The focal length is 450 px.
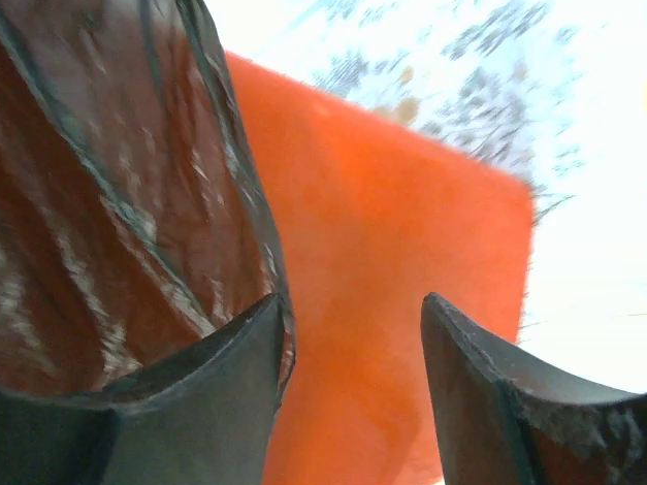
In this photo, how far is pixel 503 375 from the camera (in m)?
0.076

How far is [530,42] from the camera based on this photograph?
341mm

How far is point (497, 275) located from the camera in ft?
0.972

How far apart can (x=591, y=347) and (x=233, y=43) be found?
63.1 cm

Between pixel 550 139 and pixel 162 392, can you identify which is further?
pixel 550 139

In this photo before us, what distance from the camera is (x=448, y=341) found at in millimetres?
100

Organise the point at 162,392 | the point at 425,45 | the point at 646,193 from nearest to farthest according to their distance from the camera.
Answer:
1. the point at 162,392
2. the point at 646,193
3. the point at 425,45

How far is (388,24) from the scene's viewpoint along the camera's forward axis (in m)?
0.468

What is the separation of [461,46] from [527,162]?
13.1cm

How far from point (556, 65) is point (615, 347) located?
207 mm

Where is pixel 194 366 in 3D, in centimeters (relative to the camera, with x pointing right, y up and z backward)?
(-2.4, -2.4, -8.6)

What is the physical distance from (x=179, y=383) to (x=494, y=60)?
14.87 inches

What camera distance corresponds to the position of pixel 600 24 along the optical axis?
30.0 cm

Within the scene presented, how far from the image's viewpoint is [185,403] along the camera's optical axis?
6.6 cm

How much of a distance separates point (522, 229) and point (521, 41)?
0.507 feet

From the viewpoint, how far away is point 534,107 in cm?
33.5

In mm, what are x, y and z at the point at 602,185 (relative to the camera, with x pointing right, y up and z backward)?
(191, 39, -292)

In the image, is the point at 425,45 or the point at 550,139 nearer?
the point at 550,139

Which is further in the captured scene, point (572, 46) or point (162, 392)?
point (572, 46)

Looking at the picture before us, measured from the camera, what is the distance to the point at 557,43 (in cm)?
32.3

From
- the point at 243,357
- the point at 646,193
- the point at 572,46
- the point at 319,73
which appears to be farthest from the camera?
the point at 319,73

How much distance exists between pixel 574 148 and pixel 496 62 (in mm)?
105

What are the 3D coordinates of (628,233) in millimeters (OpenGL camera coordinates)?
(199, 6, -276)
